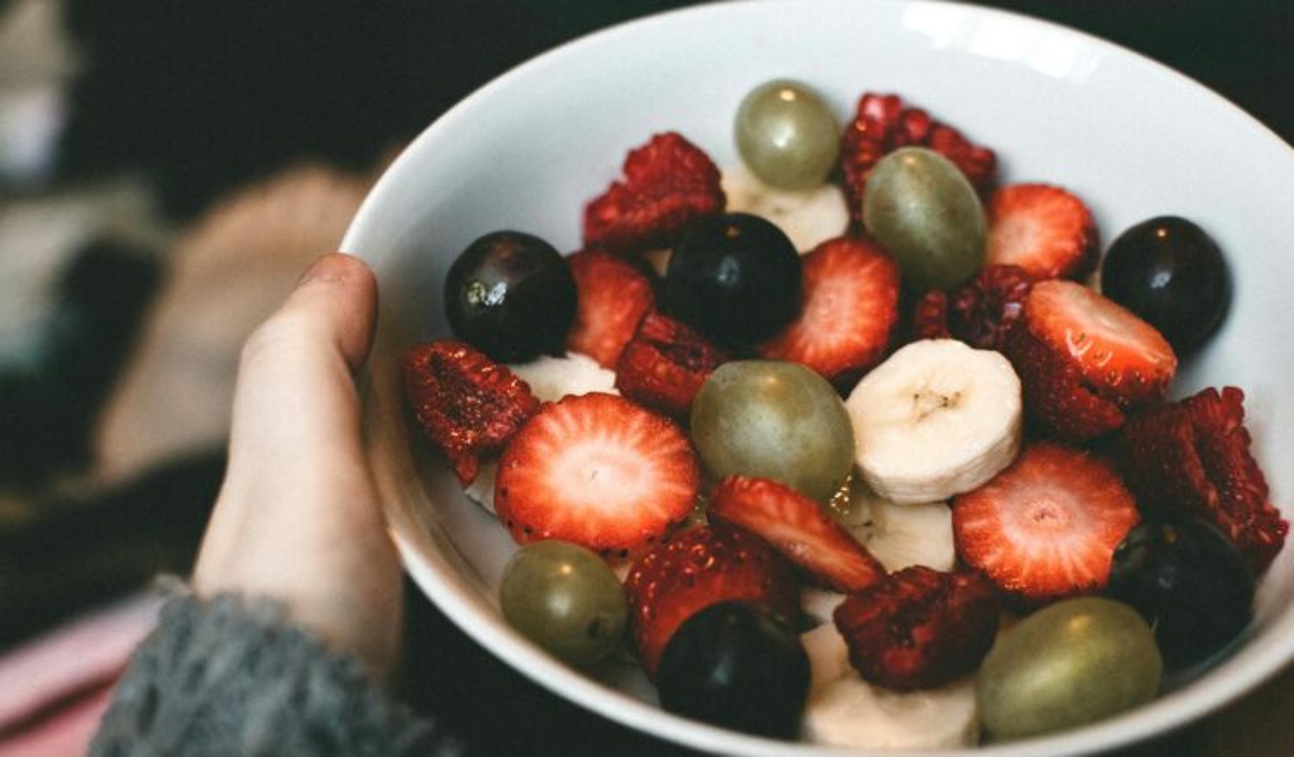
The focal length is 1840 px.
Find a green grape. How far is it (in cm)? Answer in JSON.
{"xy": [1067, 668], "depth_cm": 25.4}
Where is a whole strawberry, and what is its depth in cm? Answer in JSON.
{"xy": [702, 584], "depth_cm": 27.3}
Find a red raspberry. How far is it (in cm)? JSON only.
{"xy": [1205, 470], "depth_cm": 28.5}
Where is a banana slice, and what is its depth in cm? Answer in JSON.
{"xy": [880, 706], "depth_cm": 26.9}
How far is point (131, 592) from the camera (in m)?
0.353
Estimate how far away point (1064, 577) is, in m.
0.283
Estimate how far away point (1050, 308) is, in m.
0.298
